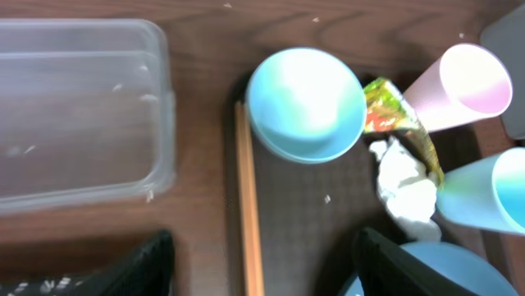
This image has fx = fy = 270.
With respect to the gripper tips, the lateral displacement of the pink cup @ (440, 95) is 169 mm right.
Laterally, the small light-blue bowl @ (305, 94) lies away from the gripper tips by 47 mm right.
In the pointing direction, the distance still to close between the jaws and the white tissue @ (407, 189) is 162 mm.
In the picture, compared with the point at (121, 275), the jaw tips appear higher.
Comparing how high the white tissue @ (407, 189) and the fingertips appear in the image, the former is higher.
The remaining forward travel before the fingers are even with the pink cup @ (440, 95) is 180 mm.
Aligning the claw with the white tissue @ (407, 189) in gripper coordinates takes 151 mm right and 90 mm down.
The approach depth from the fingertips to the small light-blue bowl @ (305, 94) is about 232 mm.
